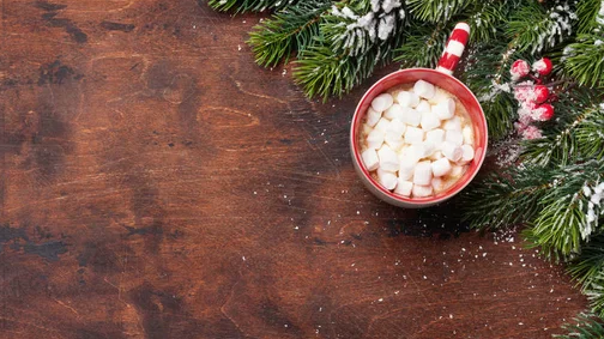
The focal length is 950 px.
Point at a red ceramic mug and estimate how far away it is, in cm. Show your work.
Position in the image: (441, 83)
Edge pixels: (388, 200), (467, 25)
Span in the image = sqrt((467 - 388)^2 + (200 - 25)^2) = 192 px
True span: about 12.1 cm
Depth = focal length * true span / span in the image = 950 * 12.1 / 192 = 59.9 cm
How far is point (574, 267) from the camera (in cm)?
61.5
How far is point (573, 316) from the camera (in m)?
0.623
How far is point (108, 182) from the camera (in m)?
0.633
